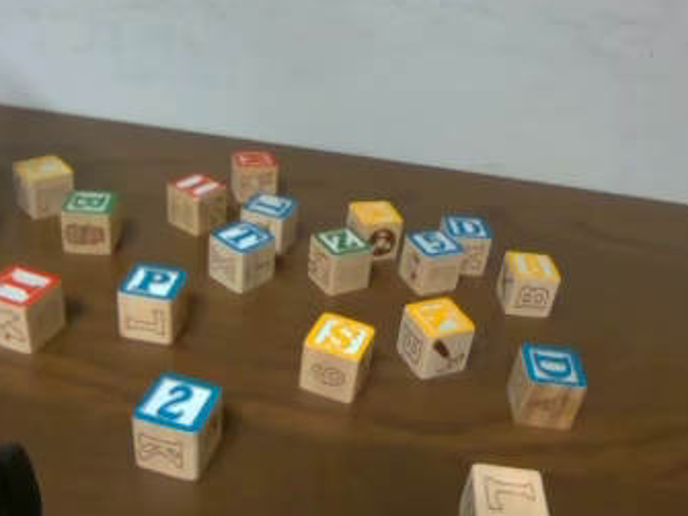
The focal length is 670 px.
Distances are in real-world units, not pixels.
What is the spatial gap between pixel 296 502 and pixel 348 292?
16.3 centimetres

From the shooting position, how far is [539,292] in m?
0.419

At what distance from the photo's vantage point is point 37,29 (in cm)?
58.3

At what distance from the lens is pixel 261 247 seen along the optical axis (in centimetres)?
41.2

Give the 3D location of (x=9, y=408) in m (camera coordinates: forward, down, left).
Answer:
(0.318, 0.071, 0.157)

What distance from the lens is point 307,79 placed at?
586 millimetres

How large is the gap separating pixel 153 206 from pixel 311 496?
278mm

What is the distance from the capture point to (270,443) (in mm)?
317

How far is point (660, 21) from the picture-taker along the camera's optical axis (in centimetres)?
53.7

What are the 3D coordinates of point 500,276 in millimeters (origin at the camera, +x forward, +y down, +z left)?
(442, 12, -105)

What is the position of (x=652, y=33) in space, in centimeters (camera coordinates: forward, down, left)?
(54.2, -18.6, -25.6)

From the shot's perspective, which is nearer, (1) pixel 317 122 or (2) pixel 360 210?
(2) pixel 360 210

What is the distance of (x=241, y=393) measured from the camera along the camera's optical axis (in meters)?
0.343

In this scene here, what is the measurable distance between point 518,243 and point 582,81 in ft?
0.547

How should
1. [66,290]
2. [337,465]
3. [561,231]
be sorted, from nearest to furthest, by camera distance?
[337,465]
[66,290]
[561,231]

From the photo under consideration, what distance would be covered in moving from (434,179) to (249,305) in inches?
9.90

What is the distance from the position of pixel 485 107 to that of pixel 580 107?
0.083 m

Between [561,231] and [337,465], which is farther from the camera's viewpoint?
[561,231]

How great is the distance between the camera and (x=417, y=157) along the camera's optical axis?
2.012 feet

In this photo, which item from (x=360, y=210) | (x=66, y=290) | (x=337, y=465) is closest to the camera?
(x=337, y=465)

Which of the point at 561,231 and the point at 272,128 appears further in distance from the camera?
the point at 272,128

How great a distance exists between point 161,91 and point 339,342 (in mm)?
367

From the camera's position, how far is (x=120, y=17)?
0.572m
